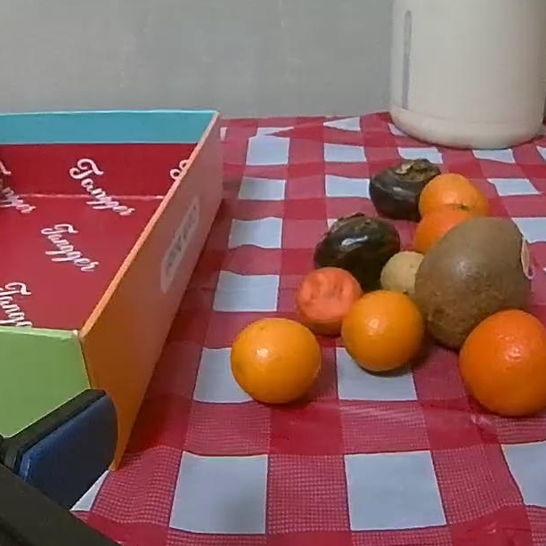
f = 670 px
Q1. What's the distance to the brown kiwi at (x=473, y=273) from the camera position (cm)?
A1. around 25.3 cm

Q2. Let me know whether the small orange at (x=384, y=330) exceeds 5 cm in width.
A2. no

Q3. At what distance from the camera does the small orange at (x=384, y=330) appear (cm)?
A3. around 25.1 cm

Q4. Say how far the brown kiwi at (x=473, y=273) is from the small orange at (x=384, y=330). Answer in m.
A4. around 0.041 m

